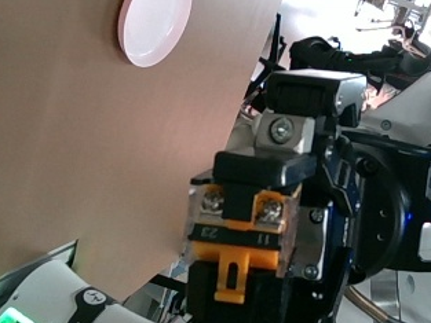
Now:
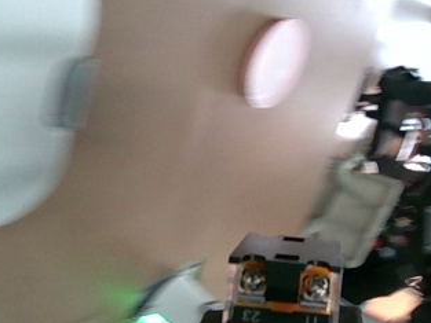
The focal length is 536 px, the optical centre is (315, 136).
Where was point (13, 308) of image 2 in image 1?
out of view
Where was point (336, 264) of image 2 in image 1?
moved
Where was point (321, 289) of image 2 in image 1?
moved
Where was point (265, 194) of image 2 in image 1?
[155, 165]
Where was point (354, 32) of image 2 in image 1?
out of view
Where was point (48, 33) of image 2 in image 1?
out of view
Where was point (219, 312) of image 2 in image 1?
on the gripper
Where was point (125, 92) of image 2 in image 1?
out of view
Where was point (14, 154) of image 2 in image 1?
out of view
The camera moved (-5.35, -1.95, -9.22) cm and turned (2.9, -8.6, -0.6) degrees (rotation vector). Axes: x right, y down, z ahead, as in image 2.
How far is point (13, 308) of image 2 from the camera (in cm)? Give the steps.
Match in image 1: out of view, so can't triangulate
Estimated depth ≈ 71.8 cm
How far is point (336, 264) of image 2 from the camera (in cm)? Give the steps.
Match in image 1: it moved, so can't triangulate
Estimated depth ≈ 15.0 cm
